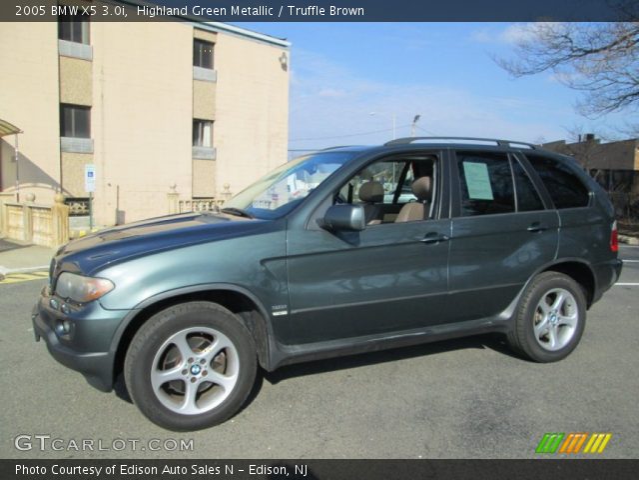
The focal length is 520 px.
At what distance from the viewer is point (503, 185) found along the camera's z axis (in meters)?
4.45

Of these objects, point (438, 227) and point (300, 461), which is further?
point (438, 227)

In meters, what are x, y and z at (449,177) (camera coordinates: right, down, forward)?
(1.05, -0.50, 4.20)

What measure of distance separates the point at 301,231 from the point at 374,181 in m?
1.44

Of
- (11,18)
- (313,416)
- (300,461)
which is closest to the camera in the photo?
(300,461)

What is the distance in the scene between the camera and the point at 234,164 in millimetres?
23797

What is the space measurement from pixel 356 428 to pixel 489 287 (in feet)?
5.46

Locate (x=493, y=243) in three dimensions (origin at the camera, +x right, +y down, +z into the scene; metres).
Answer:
(1.42, 0.03, 4.23)

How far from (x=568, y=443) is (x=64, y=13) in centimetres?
2003

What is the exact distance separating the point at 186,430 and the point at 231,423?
0.30 metres

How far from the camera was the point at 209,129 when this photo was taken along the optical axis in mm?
22953

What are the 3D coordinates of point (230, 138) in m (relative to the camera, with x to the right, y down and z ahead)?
(-4.05, -4.59, 23.50)

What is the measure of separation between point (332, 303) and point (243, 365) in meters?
0.74

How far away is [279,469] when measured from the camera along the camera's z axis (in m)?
2.90

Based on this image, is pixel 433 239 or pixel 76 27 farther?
pixel 76 27

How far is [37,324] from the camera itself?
3514mm

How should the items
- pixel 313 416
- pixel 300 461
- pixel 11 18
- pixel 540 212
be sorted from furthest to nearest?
pixel 11 18
pixel 540 212
pixel 313 416
pixel 300 461

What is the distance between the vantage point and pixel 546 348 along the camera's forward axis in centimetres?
454

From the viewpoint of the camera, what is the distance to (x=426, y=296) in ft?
13.0

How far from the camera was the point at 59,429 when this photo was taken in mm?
3295

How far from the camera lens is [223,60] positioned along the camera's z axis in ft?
74.8

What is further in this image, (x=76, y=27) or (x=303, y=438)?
(x=76, y=27)

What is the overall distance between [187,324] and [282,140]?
22973 mm
